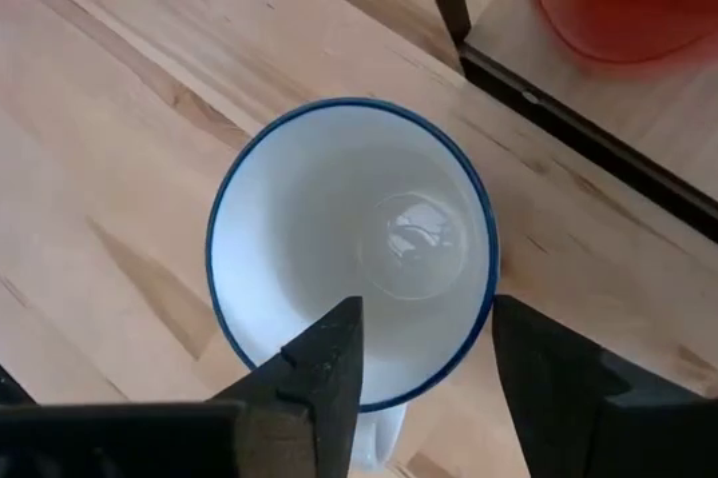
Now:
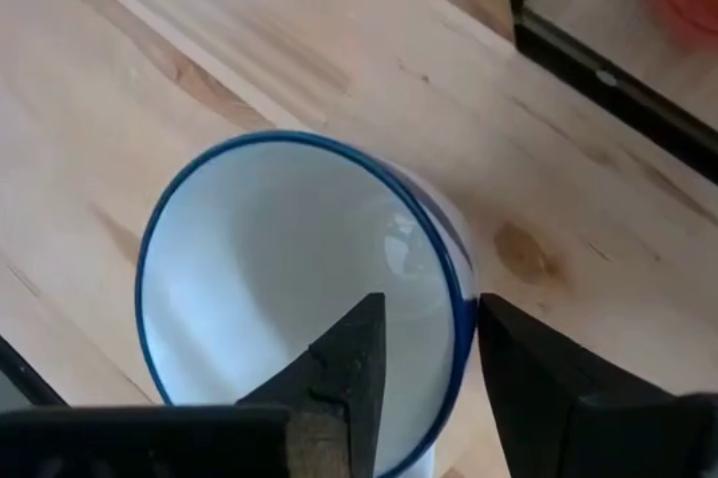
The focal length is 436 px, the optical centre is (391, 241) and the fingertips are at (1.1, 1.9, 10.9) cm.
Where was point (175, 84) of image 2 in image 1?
[172, 109]
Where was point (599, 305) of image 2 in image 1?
[543, 293]
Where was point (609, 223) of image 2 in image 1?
[547, 222]
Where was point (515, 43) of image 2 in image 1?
[463, 74]
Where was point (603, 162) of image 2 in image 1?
[539, 171]
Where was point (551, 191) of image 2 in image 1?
[499, 197]
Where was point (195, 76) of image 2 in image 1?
[191, 102]
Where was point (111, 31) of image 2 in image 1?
[116, 64]
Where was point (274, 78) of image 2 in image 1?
[262, 103]
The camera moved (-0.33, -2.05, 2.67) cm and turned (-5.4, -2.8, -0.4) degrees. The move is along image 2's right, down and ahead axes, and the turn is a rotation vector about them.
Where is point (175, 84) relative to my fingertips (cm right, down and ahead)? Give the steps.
Same point in image 1: (172, 109)
Lens distortion: small
Without the rotation = (172, 109) rotated by (5.4, 2.8, 0.4) degrees = (192, 65)
Disparity in y = 65 - 84 = -19 px
Pixels from centre = 65 - 241 = -176 px
Depth = (focal length × move down - pixels from centre × move ahead) / disparity = (436 × (-2.05) - (-176) × 2.67) / (-19) = (-893.8 - (-469.92)) / (-19) = -423.88 / (-19) = 22.3 cm
Right of the camera ≈ -11.2 cm
Down from the camera ≈ -8.1 cm
From the fingertips = (right, down, depth) - fingertips = (-11.2, -8.1, 22.3) - (1.1, 1.9, 10.9) = (-12.3, -10.0, 11.4) cm
Between the fingers? no
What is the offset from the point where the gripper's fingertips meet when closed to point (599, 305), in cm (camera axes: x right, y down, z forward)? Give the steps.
Same point in image 1: (543, 293)
Lens distortion: small
Without the rotation = (543, 293) rotated by (5.4, 2.8, 0.4) degrees = (566, 253)
Disparity in y = 253 - 305 = -52 px
Pixels from centre = 253 - 241 = 12 px
Depth = (focal length × move down - pixels from centre × move ahead) / disparity = (436 × (-2.05) - 12 × 2.67) / (-52) = (-893.8 - 32.04) / (-52) = -925.84 / (-52) = 17.8 cm
Right of the camera = (x - centre x) × depth / focal length = (599 - 391) × 17.8 / 436 = 8.5 cm
Down from the camera = (y - centre y) × depth / focal length = (305 - 241) × 17.8 / 436 = 2.6 cm
From the fingertips = (right, down, depth) - fingertips = (8.5, 2.6, 17.8) - (1.1, 1.9, 10.9) = (7.4, 0.7, 6.9) cm
Between the fingers? no
